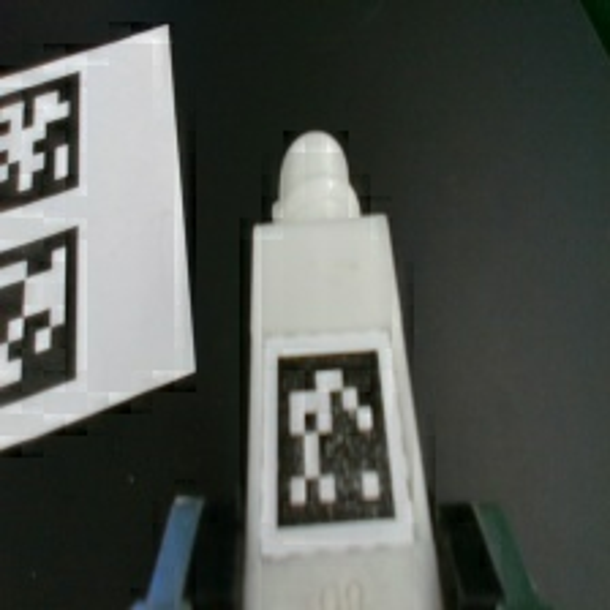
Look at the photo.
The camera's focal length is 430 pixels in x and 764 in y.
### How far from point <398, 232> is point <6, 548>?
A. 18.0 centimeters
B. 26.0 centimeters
A

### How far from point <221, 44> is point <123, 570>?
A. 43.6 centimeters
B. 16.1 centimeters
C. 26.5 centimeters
B

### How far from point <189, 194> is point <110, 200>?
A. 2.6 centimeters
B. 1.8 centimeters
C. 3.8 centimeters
C

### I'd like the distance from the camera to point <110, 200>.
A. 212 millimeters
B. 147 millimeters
A

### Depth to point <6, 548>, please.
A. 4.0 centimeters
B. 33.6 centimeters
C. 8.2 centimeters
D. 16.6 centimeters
D

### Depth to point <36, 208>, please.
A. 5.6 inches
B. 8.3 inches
B

